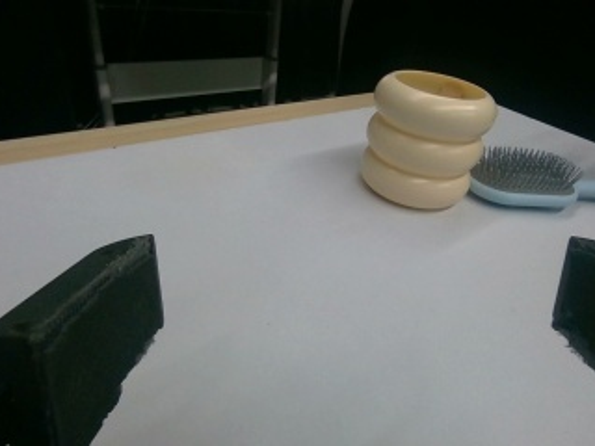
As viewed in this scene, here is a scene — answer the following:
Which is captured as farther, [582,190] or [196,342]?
[582,190]

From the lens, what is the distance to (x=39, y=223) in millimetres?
287

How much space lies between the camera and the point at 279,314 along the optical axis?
0.24 metres

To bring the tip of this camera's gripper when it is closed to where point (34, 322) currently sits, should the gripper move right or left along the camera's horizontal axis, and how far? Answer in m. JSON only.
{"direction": "left", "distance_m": 0.052}

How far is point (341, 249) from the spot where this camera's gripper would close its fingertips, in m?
0.19

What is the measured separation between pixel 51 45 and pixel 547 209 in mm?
1360

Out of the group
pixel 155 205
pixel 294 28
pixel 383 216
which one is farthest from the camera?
pixel 294 28

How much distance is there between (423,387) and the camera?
8.26 inches

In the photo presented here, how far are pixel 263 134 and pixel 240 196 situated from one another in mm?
130

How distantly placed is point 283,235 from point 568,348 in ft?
0.67

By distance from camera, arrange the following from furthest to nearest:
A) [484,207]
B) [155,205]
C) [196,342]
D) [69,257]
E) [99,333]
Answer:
[484,207] > [155,205] > [69,257] > [196,342] > [99,333]

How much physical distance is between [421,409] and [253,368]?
8.7 centimetres

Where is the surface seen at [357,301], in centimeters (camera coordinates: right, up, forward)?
(3.9, -5.0, 25.6)

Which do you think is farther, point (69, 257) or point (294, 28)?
point (294, 28)

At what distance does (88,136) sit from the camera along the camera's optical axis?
1.331 feet

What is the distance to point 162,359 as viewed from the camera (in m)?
0.21

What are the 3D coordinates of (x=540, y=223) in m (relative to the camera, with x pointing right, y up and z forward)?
(0.226, -0.001, 0.360)

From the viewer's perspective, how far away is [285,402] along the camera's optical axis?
197 millimetres

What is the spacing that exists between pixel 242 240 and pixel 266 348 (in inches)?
3.72

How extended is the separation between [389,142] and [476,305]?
0.15m

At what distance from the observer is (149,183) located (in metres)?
0.34

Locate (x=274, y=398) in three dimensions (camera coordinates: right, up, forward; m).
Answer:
(-0.011, -0.086, 0.198)

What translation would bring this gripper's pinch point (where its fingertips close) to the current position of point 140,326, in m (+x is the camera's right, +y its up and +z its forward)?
(-0.047, -0.012, -0.033)

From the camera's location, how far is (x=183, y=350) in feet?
0.71

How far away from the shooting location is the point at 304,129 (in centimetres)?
47.6

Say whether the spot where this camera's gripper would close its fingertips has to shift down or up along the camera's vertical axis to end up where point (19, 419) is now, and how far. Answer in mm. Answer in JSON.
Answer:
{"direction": "down", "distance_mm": 19}
